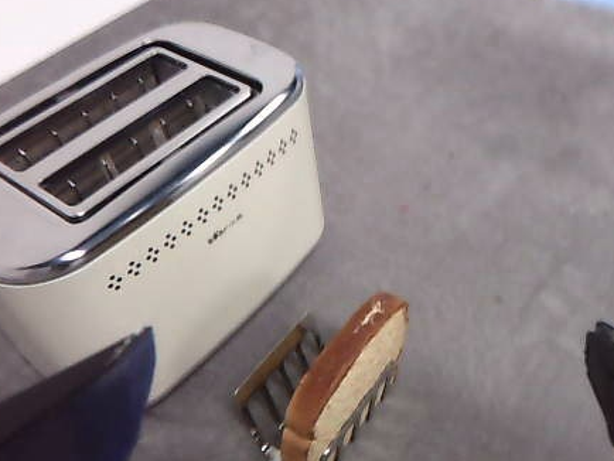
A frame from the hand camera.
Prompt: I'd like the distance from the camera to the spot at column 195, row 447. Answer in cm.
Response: 46.9 cm.

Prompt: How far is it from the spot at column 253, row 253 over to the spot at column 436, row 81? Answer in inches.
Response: 14.6 in.

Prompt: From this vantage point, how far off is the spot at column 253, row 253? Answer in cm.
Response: 48.4 cm.

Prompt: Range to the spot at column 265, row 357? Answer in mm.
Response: 512 mm.

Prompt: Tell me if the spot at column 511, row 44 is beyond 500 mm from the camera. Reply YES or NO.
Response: YES.

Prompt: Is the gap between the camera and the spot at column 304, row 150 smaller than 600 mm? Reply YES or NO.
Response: YES.

